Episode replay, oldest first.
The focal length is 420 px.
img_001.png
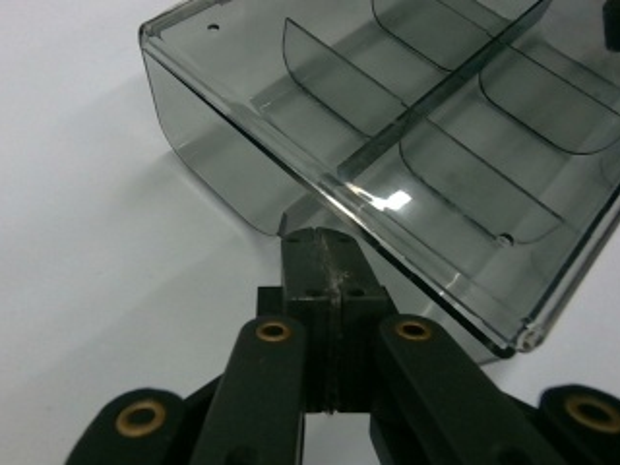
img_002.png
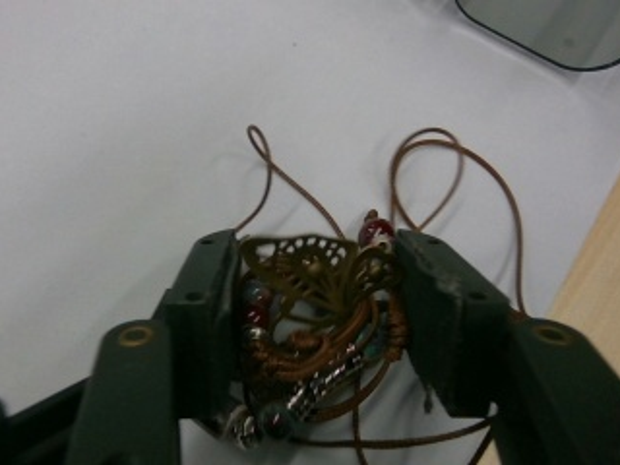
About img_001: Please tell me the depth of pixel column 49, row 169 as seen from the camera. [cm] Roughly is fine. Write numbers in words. Nineteen centimetres
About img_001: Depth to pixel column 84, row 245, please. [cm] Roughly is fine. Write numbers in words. Seventeen centimetres
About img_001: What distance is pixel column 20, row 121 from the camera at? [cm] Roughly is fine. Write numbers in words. Nineteen centimetres
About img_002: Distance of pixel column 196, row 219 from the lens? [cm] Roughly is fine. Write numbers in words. Twelve centimetres
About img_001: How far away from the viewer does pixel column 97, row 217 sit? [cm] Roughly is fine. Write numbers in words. Eighteen centimetres
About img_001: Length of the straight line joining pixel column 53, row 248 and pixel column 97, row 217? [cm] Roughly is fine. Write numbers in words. Two centimetres
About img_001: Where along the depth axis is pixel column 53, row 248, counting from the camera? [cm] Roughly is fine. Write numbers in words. Seventeen centimetres
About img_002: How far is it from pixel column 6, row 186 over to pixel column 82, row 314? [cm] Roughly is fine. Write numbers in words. Five centimetres
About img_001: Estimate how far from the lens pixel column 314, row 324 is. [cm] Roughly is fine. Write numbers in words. Eight centimetres
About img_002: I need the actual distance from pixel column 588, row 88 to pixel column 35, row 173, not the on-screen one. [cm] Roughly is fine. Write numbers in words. Eighteen centimetres
